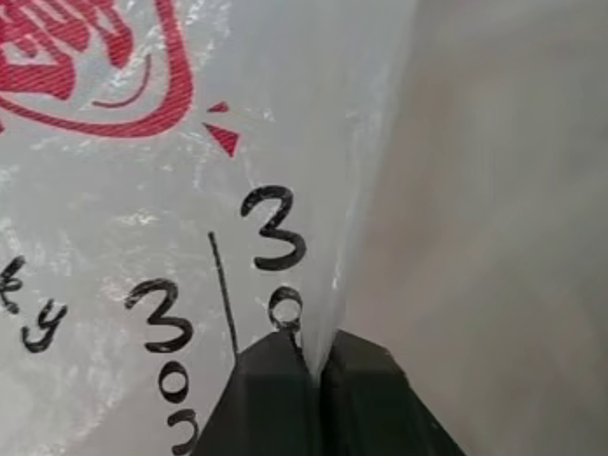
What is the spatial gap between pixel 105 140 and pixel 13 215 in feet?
0.078

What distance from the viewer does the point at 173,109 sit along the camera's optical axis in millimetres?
125

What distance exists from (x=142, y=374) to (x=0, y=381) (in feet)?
0.101

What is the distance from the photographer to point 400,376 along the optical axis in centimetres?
8.0

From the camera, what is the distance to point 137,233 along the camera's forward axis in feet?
0.398

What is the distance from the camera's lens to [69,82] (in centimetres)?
13.1

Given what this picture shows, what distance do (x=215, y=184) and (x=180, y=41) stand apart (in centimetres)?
2.8

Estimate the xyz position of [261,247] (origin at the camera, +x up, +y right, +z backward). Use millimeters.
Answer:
(-3, -7, -113)

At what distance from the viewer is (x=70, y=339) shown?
0.395 feet

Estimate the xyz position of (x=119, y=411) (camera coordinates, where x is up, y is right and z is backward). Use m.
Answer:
(-0.032, -0.032, -0.115)

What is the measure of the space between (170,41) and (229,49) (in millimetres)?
12

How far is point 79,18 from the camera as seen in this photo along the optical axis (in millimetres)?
131

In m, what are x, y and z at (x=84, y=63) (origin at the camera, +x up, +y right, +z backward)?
(0.031, -0.042, -0.130)

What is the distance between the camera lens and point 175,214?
120 millimetres

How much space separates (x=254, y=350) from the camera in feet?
0.314

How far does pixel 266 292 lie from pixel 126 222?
0.101 ft

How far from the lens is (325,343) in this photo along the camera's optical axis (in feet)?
0.303

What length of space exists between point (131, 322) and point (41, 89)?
0.050 m
